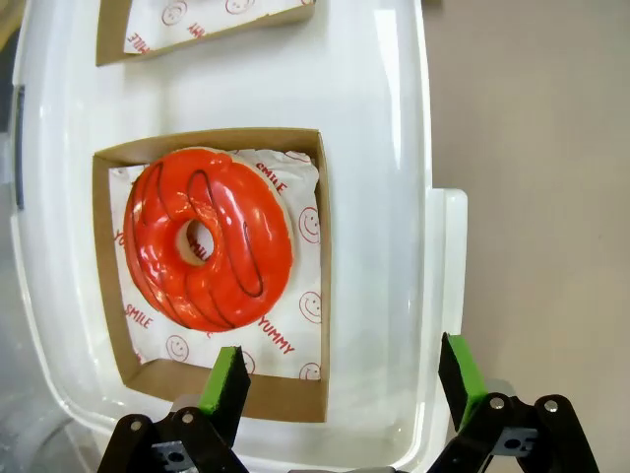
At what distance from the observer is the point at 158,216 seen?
0.518 feet

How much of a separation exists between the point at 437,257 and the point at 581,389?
0.503 feet

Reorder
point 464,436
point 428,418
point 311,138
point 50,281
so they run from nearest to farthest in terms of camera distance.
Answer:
point 464,436 < point 311,138 < point 428,418 < point 50,281

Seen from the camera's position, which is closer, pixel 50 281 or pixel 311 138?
pixel 311 138

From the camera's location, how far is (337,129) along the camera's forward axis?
0.174 metres

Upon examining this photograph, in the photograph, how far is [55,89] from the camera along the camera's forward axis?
203mm

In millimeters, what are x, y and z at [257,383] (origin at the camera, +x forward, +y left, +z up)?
(197, 34, -83)

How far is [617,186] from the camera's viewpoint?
0.502ft

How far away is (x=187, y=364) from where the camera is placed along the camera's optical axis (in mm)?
209

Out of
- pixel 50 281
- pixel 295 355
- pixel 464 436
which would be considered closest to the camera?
pixel 464 436

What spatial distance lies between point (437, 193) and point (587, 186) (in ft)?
0.328

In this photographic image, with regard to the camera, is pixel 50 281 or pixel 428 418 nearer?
pixel 428 418

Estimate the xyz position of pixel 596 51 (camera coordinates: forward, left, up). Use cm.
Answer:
(14.1, -16.7, 11.3)

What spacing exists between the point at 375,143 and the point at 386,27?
0.206ft

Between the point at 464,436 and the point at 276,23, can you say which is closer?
the point at 464,436

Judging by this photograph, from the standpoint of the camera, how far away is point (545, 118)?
0.157m

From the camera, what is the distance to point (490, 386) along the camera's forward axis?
0.100 m

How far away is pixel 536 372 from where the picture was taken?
180mm

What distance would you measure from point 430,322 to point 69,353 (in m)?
0.278

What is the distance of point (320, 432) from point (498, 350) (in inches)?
4.74

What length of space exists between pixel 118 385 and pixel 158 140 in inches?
7.69

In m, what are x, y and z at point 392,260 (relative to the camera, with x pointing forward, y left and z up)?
(0.181, -0.040, -0.010)

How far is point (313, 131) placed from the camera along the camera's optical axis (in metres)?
0.142
